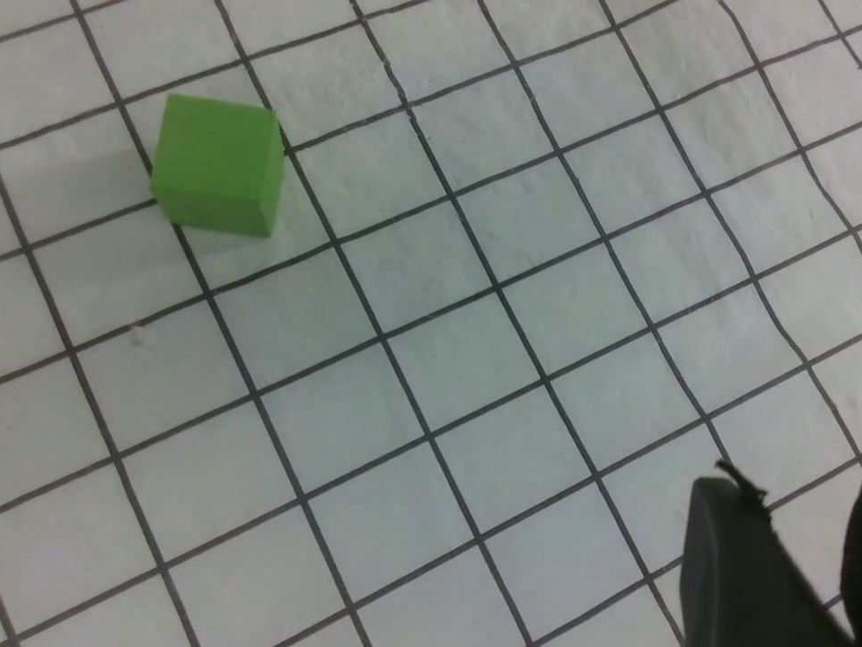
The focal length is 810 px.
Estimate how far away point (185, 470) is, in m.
0.277
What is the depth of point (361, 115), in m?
0.316
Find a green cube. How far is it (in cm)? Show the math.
Pixel: (217, 169)
Edge pixels: (208, 228), (228, 103)
Apparent span = sqrt((228 - 208)**2 + (228 - 103)**2) = 127 px
Physical span ~ 4.4 cm
Depth = focal length * physical span / apparent span = 810 * 4.4 / 127 = 28.1 cm
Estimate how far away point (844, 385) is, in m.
0.328
